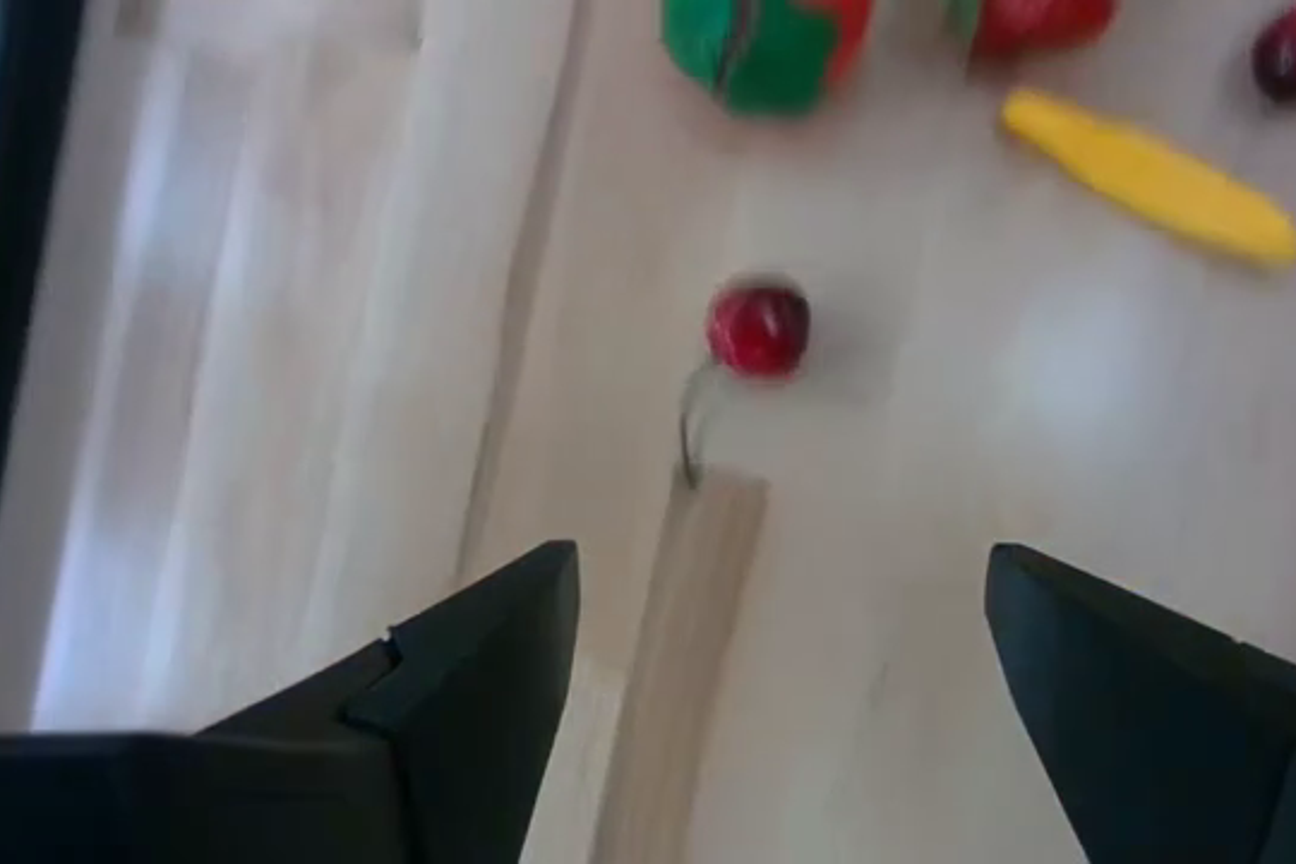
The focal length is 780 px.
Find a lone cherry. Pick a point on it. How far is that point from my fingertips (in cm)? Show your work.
Where the fingertips would meet: at (786, 576), depth ≈ 11.0 cm
Lone cherry: at (759, 327), depth ≈ 16.2 cm
Forward = object depth − fingertip depth = 16.2 − 11.0 = 5.2 cm
Right of the fingertips ≈ -0.1 cm
Down from the fingertips ≈ -4.3 cm
Straight-line distance = √(forward² + right² + down²) = √(5.2² + (-0.1)² + (-4.3)²) = 6.7 cm
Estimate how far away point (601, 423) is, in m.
0.187
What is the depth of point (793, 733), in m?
0.180
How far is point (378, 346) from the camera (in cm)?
19.5
